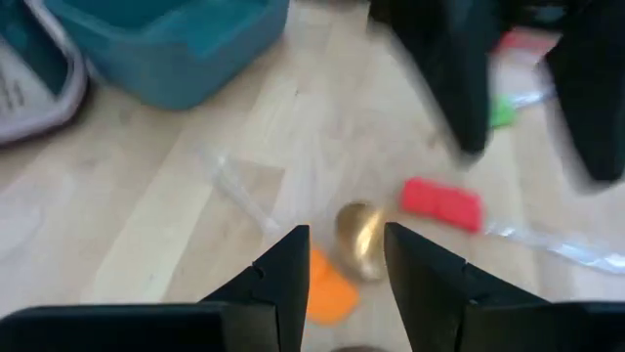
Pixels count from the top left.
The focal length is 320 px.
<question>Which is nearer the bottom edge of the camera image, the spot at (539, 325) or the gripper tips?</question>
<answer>The spot at (539, 325).</answer>
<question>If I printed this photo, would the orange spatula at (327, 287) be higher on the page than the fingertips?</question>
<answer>No.</answer>
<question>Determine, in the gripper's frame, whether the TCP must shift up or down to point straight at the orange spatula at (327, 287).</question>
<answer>Down.</answer>
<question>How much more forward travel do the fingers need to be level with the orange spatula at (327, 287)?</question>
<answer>Roughly 0.070 m.</answer>
